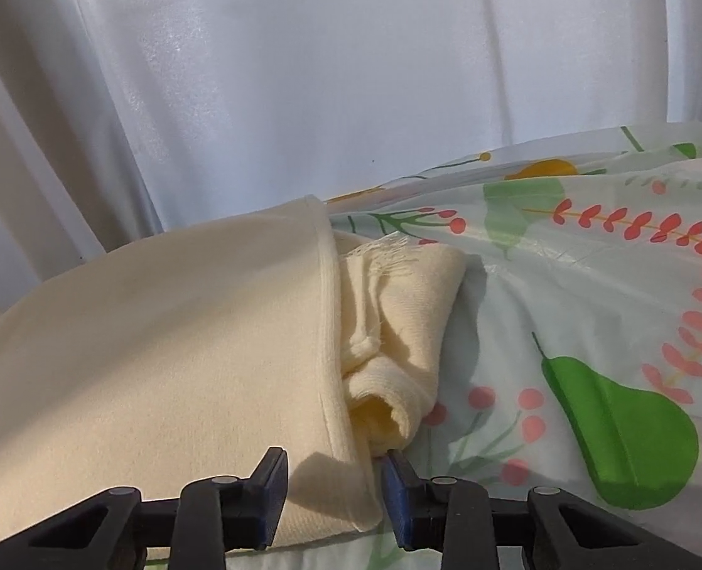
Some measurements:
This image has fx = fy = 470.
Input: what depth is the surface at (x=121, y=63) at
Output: As far as I can tell, the surface at (x=121, y=63) is 12.8 inches from the camera.
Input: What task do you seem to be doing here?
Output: Folding or picking up a cream cloth.
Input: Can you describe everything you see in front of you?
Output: A cream-coloured, partly folded cloth lies on a pale plastic-looking cover printed with green pear shapes, red berries and leafy sprigs. Whitish curtain-like fabric hangs behind it. The two dark jaws of my gripper are open at the bottom of the view, near the edge of the cloth.
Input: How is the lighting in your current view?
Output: Bright light falls across the scene from one side, leaving clear shadows on the cloth and the printed cover.
